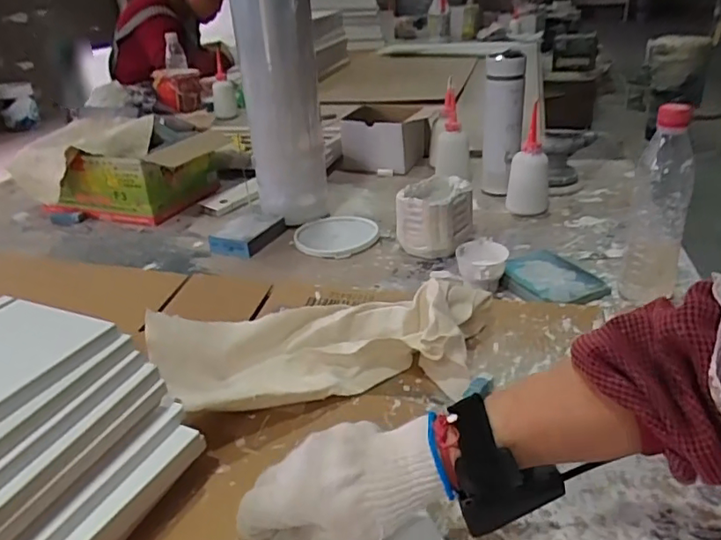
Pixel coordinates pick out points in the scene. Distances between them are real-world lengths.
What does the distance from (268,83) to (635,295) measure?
545 mm

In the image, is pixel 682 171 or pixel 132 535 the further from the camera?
pixel 682 171

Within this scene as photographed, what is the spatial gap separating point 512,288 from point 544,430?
373mm

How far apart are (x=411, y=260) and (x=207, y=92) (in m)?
1.129

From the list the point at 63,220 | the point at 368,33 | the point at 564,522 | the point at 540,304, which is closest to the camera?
the point at 564,522

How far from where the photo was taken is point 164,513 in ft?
1.428

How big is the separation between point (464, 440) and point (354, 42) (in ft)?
7.043

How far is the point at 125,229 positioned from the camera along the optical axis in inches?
36.19

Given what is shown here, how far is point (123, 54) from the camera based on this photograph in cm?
182.9

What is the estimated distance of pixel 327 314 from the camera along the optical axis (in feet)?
1.949

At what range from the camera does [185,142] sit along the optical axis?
0.963m

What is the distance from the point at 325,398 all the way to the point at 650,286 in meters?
0.397

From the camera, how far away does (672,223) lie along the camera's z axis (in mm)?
620

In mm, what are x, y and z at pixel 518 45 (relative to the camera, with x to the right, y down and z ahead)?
(633, -897, 2256)

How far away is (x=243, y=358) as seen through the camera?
57.1cm

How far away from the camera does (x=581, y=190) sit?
0.968m

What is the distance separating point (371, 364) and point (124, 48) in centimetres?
164.3

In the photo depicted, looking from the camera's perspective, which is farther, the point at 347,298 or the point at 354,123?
the point at 354,123

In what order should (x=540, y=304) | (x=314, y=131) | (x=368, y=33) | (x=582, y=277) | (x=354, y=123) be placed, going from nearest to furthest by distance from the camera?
(x=540, y=304) → (x=582, y=277) → (x=314, y=131) → (x=354, y=123) → (x=368, y=33)

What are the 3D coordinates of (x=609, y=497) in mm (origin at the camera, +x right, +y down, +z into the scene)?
(186, 170, 419)

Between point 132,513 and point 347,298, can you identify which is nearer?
point 132,513

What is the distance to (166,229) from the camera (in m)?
0.908

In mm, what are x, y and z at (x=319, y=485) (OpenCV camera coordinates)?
(-24, 129, 344)
